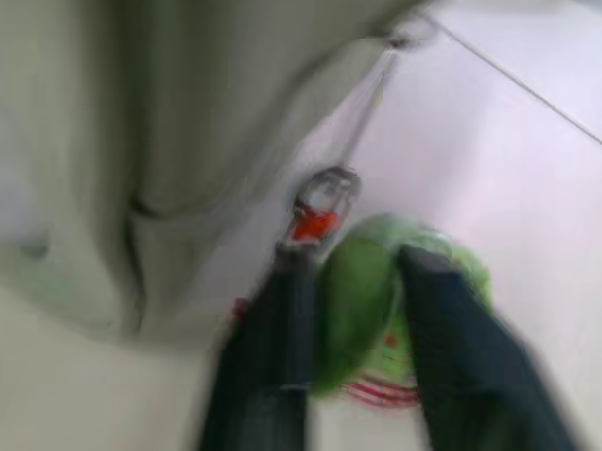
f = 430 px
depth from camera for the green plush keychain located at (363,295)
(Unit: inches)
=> 3.3
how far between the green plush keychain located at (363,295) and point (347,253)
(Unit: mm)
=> 10
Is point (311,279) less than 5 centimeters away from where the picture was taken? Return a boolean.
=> false
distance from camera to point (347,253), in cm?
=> 9.0
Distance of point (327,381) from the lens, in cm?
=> 8.1
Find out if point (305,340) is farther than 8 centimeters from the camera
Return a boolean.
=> false
